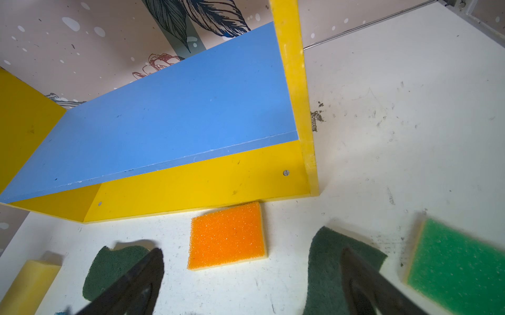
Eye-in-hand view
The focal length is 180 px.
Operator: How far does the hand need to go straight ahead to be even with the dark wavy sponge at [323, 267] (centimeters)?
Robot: 6 centimeters
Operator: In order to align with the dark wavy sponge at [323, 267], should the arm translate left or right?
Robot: right
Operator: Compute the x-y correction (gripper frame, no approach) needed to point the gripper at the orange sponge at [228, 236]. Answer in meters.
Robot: left 0.03 meters; down 0.12 meters
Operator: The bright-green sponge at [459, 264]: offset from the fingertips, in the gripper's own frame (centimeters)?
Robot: right 19 centimeters; down 7 centimeters; forward 4 centimeters
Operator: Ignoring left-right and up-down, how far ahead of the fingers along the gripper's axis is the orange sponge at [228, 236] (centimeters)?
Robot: 12 centimeters
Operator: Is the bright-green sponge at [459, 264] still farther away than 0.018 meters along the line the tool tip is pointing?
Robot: yes
